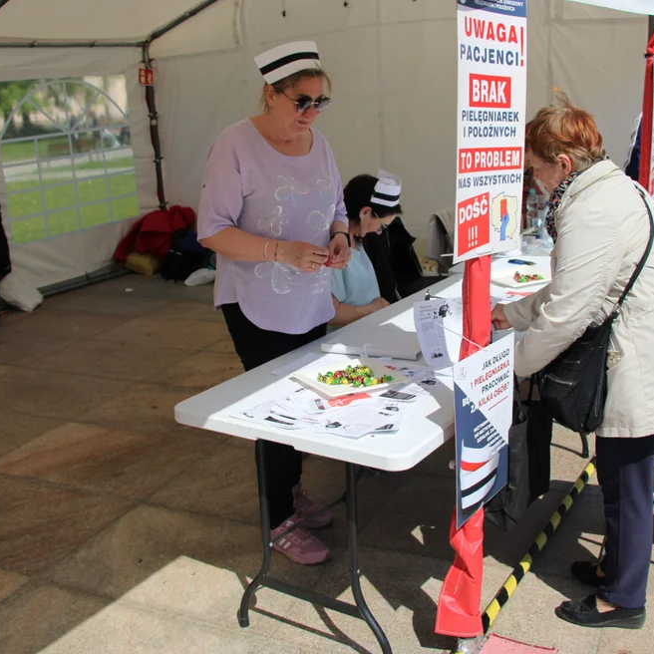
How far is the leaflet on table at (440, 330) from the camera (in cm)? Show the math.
Edges: (438, 297), (438, 372)
Physical size ≈ 24.9 cm
Apparent size = 372 − 297 = 75 px
Focal length ≈ 830 px
Distance = focal length × physical size / apparent size = 830 × 24.9 / 75 = 275.6 cm
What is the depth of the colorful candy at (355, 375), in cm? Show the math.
Edges: (317, 381), (391, 375)
Physical size ≈ 23.8 cm
Apparent size = √((391 − 317)² + (381 − 375)²) = 74 px
Distance = focal length × physical size / apparent size = 830 × 23.8 / 74 = 266.9 cm
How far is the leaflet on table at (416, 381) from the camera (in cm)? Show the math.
Edges: (387, 388), (452, 388)
Physical size ≈ 21.3 cm
Apparent size = 452 − 387 = 65 px
Distance = focal length × physical size / apparent size = 830 × 21.3 / 65 = 272.0 cm
